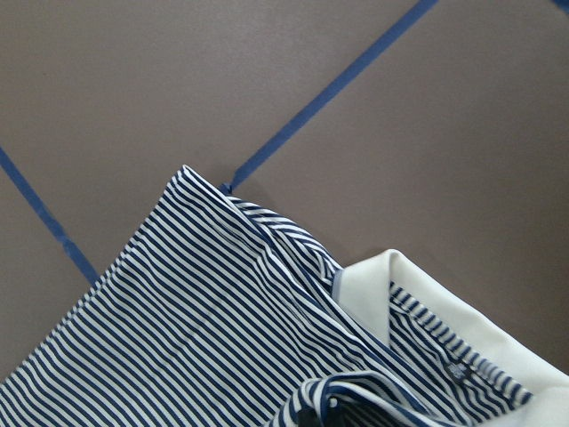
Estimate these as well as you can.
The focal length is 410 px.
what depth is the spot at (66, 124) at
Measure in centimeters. 34.2
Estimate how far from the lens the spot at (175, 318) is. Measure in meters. 0.297
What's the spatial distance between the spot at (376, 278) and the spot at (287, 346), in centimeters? 7.6
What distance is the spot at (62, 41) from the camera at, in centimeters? 35.2
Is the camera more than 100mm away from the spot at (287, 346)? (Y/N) Y
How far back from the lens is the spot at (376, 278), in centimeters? 27.3
